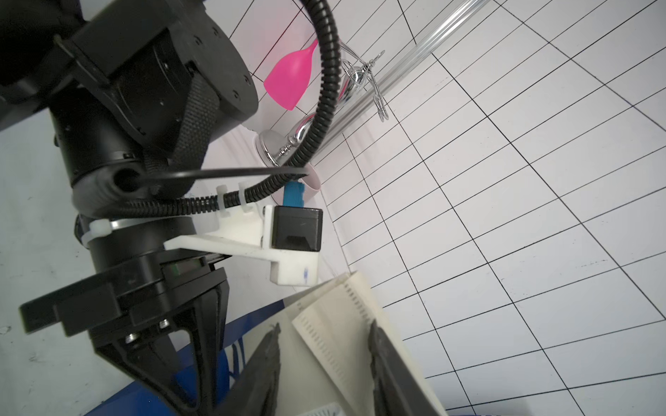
If you stretched a string from the spot at column 407, row 297 straight to the spot at column 525, row 341, how long would it be in centimetres? Reply in plain English.

As the crow flies, the spot at column 407, row 297 to the spot at column 525, row 341 is 22 cm.

Depth of the spot at column 525, row 341 from the viewer in centimetres? Reply in plain English.

From the look of it, the spot at column 525, row 341 is 45 cm from the camera.

The spot at column 581, row 132 and the spot at column 556, row 395: distance in centimetres? Reply in plain English.

The straight-line distance between the spot at column 581, row 132 and the spot at column 556, row 395 is 44 cm.

Need the closer of the spot at column 374, row 55 and the spot at column 556, row 395 to the camera. Reply in plain English.

Comparing the spot at column 374, row 55 and the spot at column 556, row 395, the smaller distance from the camera belongs to the spot at column 556, row 395.

how far away is the spot at column 407, row 297 from the camera in this shot
(in centimetres) Reply in plain English.

The distance between the camera and the spot at column 407, row 297 comes out to 58 cm.

Seen from the camera, which is farther off, the spot at column 227, row 43 or the spot at column 581, row 132? Reply in plain English.

Between the spot at column 227, row 43 and the spot at column 581, row 132, the one lying at greater depth is the spot at column 581, row 132.

